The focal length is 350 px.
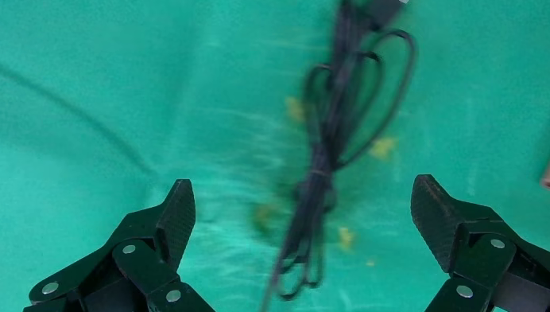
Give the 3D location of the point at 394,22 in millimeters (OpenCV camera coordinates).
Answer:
(62, -69, 182)

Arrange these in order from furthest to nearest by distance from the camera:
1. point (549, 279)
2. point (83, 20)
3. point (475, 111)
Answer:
point (475, 111) → point (83, 20) → point (549, 279)

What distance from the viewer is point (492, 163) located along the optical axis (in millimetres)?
222

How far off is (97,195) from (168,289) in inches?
4.18

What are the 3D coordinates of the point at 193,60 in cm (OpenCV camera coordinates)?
(-3.8, -4.5, 16.4)

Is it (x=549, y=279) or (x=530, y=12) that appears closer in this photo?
(x=549, y=279)

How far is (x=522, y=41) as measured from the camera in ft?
0.667

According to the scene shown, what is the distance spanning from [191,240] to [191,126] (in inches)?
2.45

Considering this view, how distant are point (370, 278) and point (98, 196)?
6.65 inches

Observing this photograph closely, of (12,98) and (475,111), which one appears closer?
(12,98)

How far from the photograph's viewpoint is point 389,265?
223 millimetres

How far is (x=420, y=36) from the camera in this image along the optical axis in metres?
0.187

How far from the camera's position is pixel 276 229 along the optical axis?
0.195 meters

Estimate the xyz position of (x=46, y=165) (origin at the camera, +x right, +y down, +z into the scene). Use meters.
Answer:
(-0.104, 0.004, 0.159)

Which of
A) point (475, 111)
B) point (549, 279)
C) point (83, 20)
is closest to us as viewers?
point (549, 279)

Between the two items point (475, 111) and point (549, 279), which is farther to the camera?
point (475, 111)

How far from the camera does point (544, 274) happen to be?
0.089 metres

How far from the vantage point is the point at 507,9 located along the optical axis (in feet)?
0.640

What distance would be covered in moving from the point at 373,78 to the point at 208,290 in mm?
149

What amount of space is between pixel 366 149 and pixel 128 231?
0.443 feet

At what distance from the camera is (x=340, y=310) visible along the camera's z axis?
0.224 meters

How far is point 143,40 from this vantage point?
0.513 feet

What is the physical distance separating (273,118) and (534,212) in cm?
20.6
